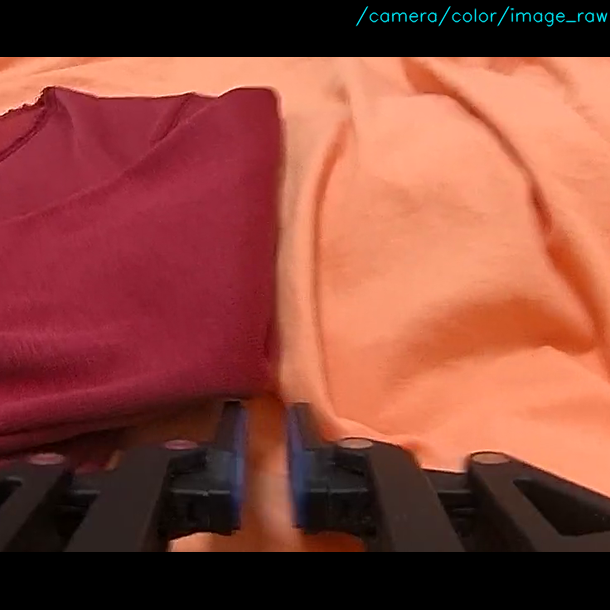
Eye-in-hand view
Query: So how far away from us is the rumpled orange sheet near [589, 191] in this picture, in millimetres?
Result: 225
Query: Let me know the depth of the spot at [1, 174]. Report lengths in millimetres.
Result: 292
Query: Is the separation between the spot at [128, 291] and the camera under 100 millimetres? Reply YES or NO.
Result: NO
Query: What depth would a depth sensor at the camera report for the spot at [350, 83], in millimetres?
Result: 314
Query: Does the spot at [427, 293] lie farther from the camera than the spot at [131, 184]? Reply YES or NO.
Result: NO
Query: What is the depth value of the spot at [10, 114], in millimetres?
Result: 358
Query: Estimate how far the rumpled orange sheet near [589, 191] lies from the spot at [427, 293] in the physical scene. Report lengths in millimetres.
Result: 89
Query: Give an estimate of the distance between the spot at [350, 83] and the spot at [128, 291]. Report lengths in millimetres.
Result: 185
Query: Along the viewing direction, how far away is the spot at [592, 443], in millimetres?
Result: 160
